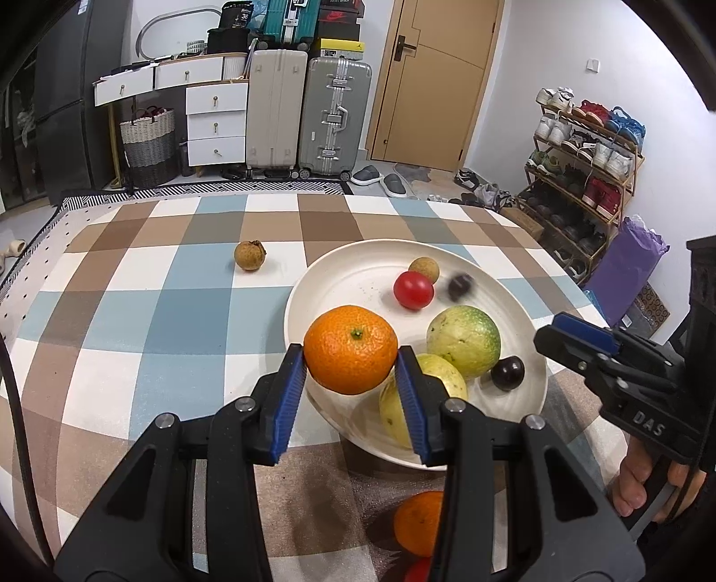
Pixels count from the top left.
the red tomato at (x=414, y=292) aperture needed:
32 mm
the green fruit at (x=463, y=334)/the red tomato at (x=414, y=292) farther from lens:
the red tomato
